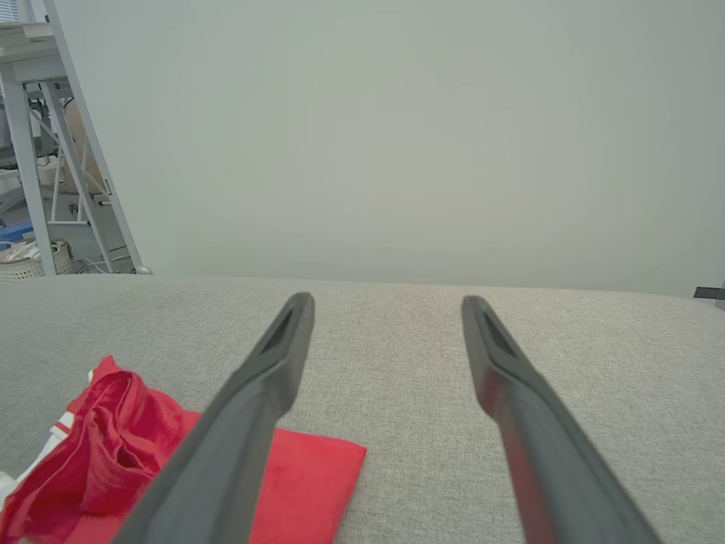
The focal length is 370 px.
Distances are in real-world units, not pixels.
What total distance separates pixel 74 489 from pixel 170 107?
0.694 metres

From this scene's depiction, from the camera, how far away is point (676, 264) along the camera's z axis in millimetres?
571

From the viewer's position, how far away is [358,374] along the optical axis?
328 mm

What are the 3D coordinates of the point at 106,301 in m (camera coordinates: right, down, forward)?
(-0.335, 0.039, 0.489)

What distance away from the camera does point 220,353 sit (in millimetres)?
365

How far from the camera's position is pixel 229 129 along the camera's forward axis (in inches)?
27.18

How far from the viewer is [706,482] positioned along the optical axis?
0.219m

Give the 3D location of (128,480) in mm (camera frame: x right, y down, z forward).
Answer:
(-126, 112, 198)

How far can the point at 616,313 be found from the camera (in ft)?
1.337

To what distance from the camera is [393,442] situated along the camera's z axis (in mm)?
262

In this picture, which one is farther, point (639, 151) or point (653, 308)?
point (639, 151)

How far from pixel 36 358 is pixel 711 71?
34.43 inches

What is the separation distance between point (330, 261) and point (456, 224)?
0.261 metres

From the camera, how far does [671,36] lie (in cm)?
45.1

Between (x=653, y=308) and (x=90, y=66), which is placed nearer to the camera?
(x=653, y=308)

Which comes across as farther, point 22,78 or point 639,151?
point 22,78

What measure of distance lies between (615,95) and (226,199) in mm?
692

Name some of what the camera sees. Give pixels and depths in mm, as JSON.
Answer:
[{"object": "garment", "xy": [127, 453], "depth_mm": 213}]
